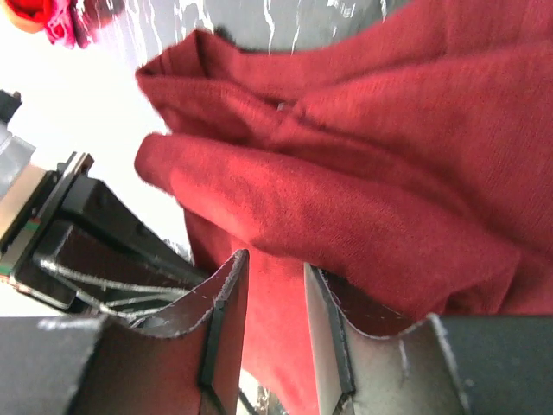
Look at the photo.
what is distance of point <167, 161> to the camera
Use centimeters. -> 19.2 cm
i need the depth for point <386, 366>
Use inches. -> 1.9 in
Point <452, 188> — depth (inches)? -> 4.3 in
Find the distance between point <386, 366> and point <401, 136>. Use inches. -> 3.4 in
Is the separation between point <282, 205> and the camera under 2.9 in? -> no
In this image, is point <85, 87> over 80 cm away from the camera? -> no
